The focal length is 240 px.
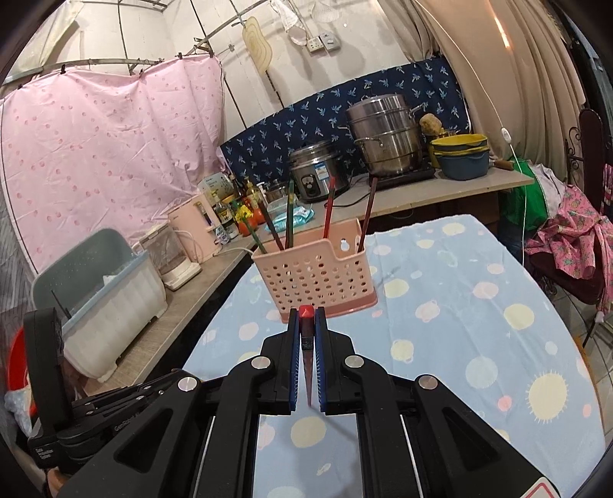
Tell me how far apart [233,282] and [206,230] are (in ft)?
0.906

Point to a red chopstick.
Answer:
(307, 345)

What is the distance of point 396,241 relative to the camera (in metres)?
0.567

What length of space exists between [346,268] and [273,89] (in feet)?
4.409

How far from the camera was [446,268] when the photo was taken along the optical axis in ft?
1.333

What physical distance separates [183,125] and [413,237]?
4.174 feet

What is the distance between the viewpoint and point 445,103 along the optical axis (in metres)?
0.835

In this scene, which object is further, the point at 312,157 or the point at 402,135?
the point at 312,157

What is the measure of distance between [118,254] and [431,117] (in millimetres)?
1337

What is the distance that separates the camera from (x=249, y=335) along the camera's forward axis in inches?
17.69

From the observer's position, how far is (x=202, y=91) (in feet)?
3.556

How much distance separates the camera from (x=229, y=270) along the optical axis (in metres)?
0.719

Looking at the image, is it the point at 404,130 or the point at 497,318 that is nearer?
the point at 497,318

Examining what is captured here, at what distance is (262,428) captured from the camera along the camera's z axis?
0.261 metres

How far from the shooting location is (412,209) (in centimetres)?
73.8

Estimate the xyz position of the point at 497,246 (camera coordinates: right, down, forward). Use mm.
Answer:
(404, -24, 388)

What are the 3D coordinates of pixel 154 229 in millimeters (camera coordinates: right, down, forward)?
(-532, -97, 692)
